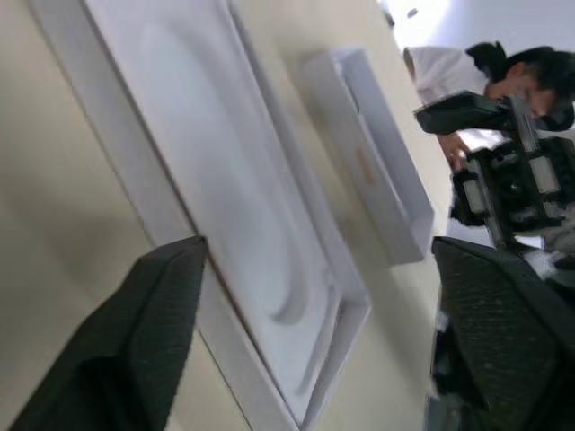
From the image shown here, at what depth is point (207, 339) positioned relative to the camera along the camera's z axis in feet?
0.400

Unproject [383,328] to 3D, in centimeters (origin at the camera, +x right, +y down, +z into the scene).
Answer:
(7.1, 8.3, 26.2)

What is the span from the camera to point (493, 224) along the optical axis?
214mm

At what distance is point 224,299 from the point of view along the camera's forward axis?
11.6 cm

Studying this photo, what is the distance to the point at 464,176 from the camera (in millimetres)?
229

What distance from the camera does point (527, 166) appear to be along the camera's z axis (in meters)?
0.197

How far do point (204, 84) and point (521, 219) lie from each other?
192 mm

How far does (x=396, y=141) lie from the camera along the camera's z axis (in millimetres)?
356

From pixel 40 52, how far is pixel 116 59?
0.026 meters

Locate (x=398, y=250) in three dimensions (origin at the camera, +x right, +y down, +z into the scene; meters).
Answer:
(0.098, 0.030, 0.313)

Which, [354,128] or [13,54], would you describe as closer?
[13,54]

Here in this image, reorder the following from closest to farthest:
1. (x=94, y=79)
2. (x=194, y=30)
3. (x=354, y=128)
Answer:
1. (x=94, y=79)
2. (x=194, y=30)
3. (x=354, y=128)

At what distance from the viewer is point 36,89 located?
11.1cm

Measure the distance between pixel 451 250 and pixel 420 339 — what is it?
0.833 ft

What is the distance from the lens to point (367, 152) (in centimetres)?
29.8

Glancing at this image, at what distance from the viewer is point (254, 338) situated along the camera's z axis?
120mm

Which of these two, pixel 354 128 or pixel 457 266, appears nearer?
pixel 457 266

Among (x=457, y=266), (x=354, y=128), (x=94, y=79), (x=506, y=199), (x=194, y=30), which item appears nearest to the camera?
(x=457, y=266)

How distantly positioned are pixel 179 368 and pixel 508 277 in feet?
0.236

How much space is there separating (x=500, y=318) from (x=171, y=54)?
5.62 inches

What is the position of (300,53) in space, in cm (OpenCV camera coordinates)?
(1.1, -13.8, 29.6)

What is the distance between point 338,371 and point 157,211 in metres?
0.111
